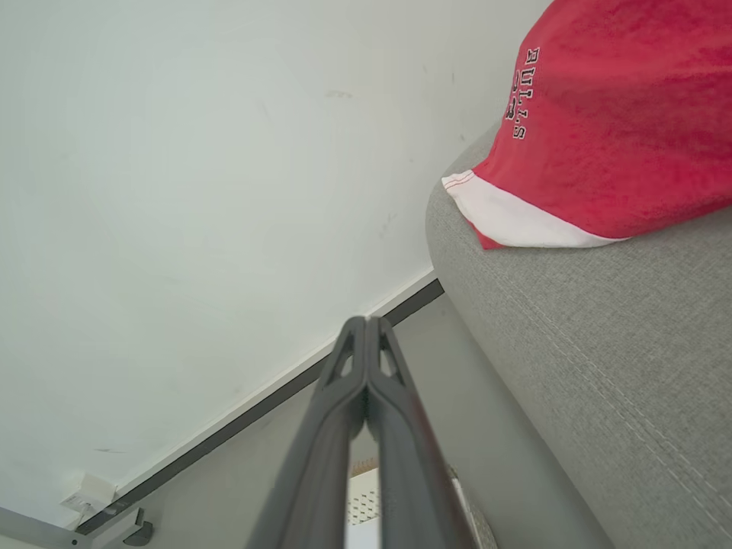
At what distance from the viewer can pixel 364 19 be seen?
539mm

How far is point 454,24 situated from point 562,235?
475 mm

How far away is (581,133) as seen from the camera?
0.705 ft

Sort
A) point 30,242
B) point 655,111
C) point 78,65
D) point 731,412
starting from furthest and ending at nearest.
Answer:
1. point 30,242
2. point 78,65
3. point 655,111
4. point 731,412

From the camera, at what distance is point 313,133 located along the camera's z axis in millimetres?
600

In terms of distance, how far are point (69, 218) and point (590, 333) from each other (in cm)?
73.1

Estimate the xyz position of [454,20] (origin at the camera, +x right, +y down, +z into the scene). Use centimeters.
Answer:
(12.8, -36.7, 55.6)

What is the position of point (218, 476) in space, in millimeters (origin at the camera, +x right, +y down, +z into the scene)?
(-344, 469, 823)

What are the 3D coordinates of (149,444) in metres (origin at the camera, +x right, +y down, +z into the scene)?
(-0.522, 0.407, 0.858)

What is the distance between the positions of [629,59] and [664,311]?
0.412ft

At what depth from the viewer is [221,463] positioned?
851 millimetres

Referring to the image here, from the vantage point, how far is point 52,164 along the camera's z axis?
55.8 cm

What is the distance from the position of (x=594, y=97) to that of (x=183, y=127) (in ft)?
1.809

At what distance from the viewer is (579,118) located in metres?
0.214

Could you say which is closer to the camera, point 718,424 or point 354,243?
point 718,424

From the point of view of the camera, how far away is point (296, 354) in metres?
0.801

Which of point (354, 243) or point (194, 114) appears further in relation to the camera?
point (354, 243)

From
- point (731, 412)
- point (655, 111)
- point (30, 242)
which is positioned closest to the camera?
point (731, 412)

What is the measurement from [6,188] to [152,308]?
280 mm

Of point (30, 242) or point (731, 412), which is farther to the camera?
point (30, 242)

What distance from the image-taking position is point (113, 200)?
23.51 inches

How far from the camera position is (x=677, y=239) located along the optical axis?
0.586ft

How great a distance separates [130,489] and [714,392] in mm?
1176
